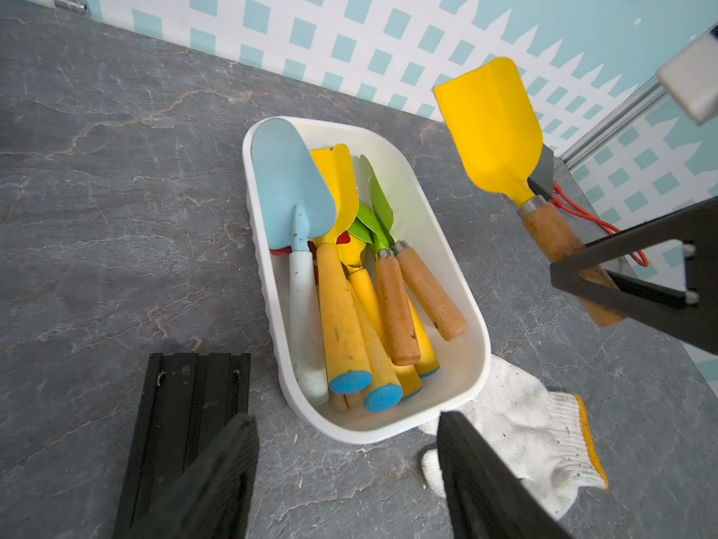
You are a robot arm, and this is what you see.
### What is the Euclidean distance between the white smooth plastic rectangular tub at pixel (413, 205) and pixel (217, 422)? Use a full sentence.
Taking depth into account, the white smooth plastic rectangular tub at pixel (413, 205) and pixel (217, 422) are 0.228m apart.

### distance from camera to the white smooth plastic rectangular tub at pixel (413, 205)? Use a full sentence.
By my estimate, the white smooth plastic rectangular tub at pixel (413, 205) is 0.290m from the camera.

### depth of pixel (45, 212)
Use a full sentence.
Pixel (45, 212) lies at roughly 0.200m from the camera.

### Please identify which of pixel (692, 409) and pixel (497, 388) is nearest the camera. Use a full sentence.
Looking at pixel (692, 409) and pixel (497, 388), the camera sits closer to pixel (497, 388).

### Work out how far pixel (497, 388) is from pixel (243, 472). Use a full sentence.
The direct distance between pixel (497, 388) and pixel (243, 472) works out to 0.272m.

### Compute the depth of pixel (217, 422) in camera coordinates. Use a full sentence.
The z-distance from the camera to pixel (217, 422) is 0.175m.

